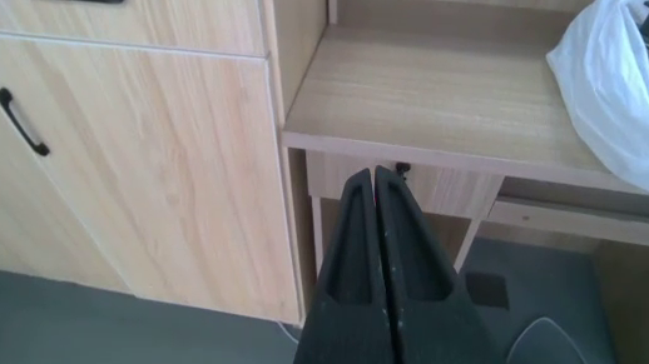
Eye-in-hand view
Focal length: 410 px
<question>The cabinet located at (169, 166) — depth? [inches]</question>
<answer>Close to 24.1 inches.</answer>
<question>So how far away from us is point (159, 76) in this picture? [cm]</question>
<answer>It's 50.3 centimetres away.</answer>
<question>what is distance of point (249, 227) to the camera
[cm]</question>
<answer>Maybe 68.9 centimetres.</answer>
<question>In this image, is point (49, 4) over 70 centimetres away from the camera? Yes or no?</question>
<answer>no</answer>
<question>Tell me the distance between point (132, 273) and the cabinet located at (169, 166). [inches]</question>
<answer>Straight line: 15.1 inches.</answer>
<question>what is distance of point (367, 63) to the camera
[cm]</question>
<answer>The depth is 64.3 centimetres.</answer>
